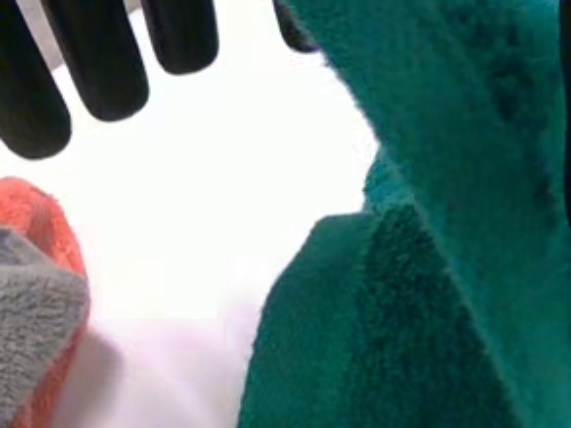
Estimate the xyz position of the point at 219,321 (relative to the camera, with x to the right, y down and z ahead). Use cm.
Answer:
(-2.5, 4.1, 29.3)

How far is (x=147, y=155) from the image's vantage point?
17.19 inches

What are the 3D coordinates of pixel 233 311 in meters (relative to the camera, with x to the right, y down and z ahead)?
(-0.020, 0.037, 0.293)

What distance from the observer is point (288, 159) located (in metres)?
0.358

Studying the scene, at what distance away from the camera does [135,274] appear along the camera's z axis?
34.5 cm

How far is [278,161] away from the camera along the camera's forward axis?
0.362 metres

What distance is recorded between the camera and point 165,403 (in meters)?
0.272

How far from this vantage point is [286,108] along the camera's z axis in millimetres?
398

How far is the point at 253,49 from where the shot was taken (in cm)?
47.9

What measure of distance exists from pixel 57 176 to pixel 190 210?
5.91 inches

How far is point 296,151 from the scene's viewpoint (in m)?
0.360

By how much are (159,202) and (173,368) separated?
0.122 m

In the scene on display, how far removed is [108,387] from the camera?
0.960ft

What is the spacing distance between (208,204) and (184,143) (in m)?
0.073

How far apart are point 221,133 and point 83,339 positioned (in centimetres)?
13.9

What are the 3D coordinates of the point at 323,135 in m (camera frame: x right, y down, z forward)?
(0.018, -0.036, 0.359)
